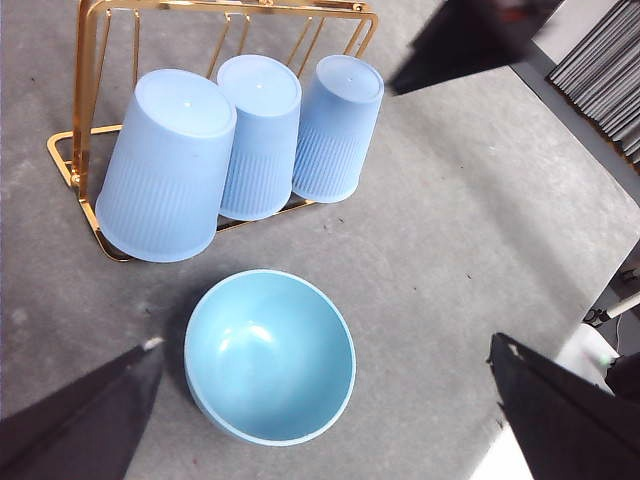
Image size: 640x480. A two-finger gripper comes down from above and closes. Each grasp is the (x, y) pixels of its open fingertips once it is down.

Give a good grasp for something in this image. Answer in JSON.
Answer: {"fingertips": [[100, 127], [243, 173]]}

